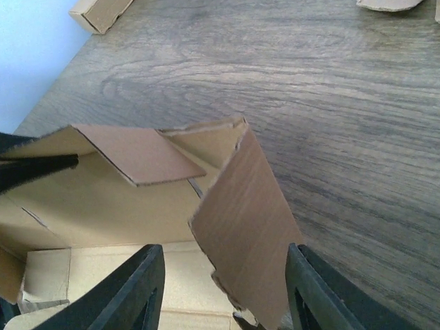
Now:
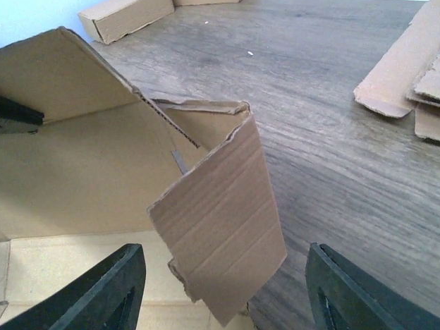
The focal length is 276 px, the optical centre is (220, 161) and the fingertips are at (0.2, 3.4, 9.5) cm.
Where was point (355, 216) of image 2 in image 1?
[371, 140]
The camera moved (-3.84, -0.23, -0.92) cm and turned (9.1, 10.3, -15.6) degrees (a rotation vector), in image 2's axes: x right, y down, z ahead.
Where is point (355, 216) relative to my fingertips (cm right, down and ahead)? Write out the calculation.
Match in image 1: (371, 140)
Lens distortion: small
Corrected for the turn = (371, 140) rotated by (-9.1, -10.3, 15.6) degrees = (308, 216)
Disparity in x = 308 - 355 = -47 px
Pixels from centre = 308 - 220 = 88 px
Depth = (focal length * move right - pixels from centre * move ahead) / disparity = (276 * (-3.84) - 88 * (-0.92)) / (-47) = (-1059.84 - (-80.96)) / (-47) = -978.88 / (-47) = 20.8 cm
Right of the camera = (x - centre x) * depth / focal length = (355 - 220) * 20.8 / 276 = 10.2 cm
Down from the camera = (y - centre y) * depth / focal length = (216 - 161) * 20.8 / 276 = 4.1 cm
Offset = (right, down, depth) - fingertips = (10.2, 4.1, 20.8) - (0.2, 3.4, 9.5) = (10.0, 0.7, 11.3) cm
Between the fingers? no
